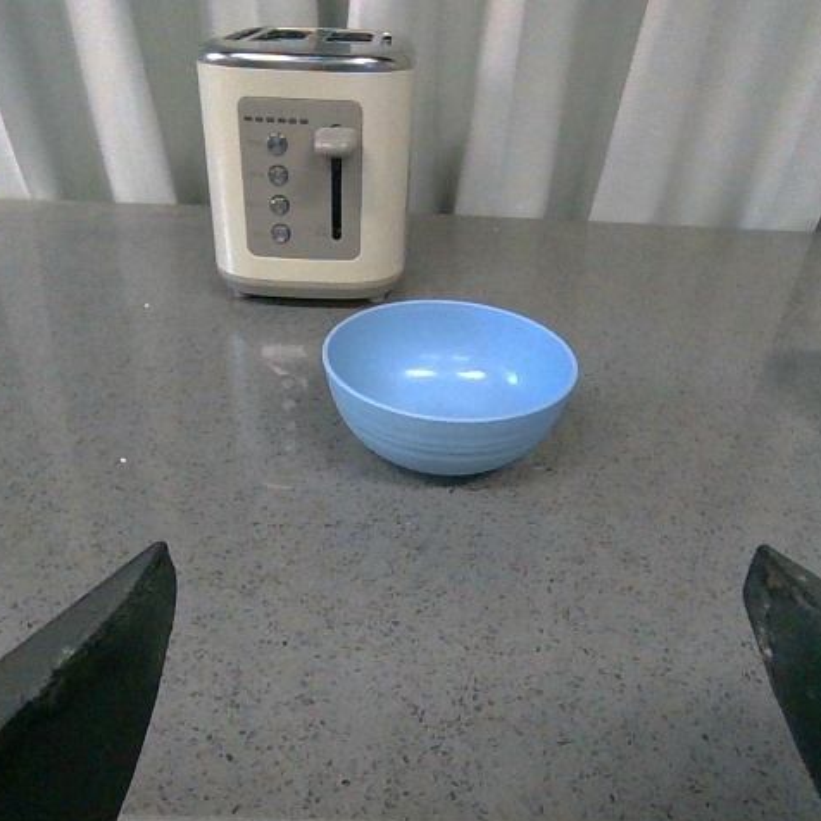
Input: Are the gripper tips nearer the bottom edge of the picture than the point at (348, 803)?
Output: no
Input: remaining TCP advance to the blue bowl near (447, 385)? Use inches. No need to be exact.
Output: about 12 inches
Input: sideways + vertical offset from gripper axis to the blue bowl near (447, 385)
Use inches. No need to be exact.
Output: 1 inch right, 5 inches down
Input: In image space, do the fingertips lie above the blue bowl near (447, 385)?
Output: no
